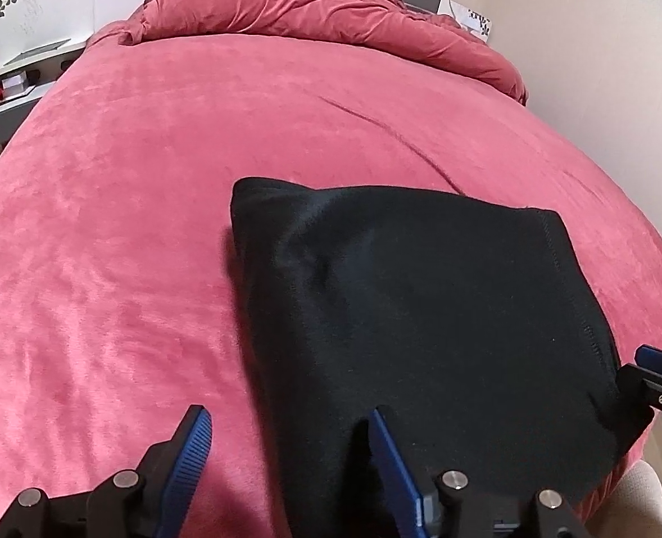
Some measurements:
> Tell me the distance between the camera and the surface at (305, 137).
Depth: 38.2 cm.
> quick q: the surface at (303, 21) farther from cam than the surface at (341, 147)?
Yes
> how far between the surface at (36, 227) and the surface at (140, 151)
That's roughly 13.8 cm.
